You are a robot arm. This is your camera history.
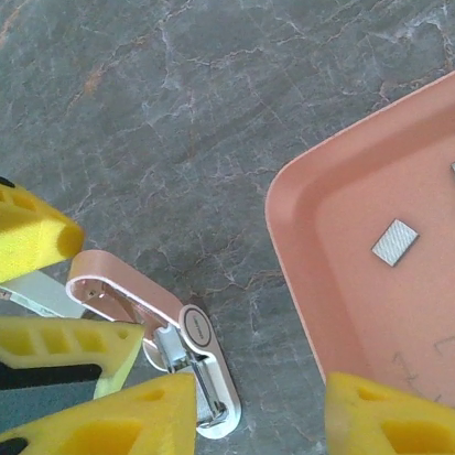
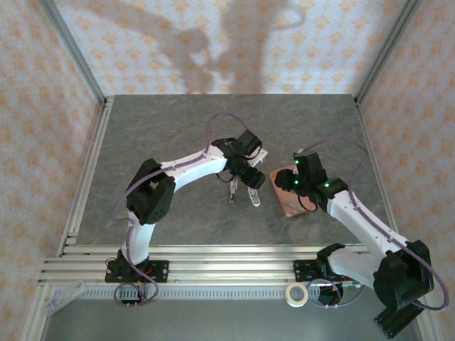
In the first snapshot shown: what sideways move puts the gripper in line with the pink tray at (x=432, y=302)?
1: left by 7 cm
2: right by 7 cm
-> 2
